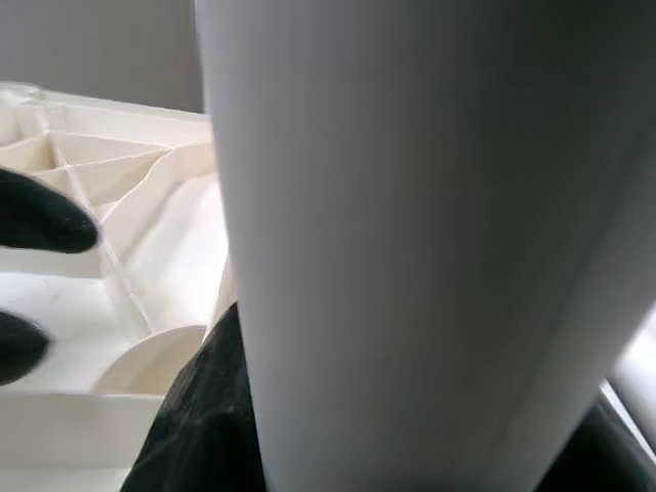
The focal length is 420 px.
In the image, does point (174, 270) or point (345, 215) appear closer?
point (345, 215)

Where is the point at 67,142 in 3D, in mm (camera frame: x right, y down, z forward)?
(-218, -82, 345)

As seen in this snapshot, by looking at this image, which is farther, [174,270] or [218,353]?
[174,270]

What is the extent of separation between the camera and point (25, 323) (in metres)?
0.139

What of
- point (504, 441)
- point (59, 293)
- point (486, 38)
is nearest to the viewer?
point (486, 38)

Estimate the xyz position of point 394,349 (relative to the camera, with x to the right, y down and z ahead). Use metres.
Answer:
(0.009, 0.014, 0.056)

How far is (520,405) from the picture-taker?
0.197 feet

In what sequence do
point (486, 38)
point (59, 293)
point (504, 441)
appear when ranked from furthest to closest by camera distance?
1. point (59, 293)
2. point (504, 441)
3. point (486, 38)

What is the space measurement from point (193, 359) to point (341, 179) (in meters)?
0.041

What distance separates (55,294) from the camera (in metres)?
0.241

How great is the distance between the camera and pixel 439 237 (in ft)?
0.163

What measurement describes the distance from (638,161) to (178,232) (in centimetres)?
31.2

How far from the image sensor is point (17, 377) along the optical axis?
13.1 cm

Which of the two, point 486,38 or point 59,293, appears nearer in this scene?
point 486,38

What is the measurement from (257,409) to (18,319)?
0.389ft

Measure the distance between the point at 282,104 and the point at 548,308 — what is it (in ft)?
0.139

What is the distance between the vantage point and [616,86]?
4.4cm

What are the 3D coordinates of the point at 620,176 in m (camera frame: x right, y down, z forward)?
(0.034, -0.007, 0.048)

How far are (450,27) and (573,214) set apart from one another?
0.026 metres

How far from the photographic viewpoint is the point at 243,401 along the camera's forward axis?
6.3 cm

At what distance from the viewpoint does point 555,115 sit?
1.75 inches

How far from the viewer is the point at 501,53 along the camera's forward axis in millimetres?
43
